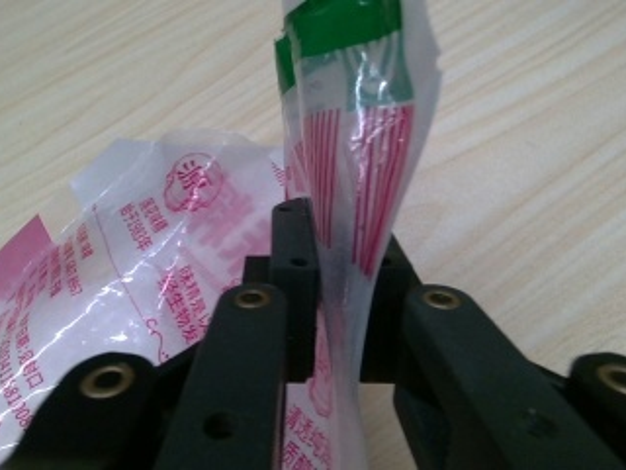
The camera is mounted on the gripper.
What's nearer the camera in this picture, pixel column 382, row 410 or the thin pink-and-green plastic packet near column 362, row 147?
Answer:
the thin pink-and-green plastic packet near column 362, row 147
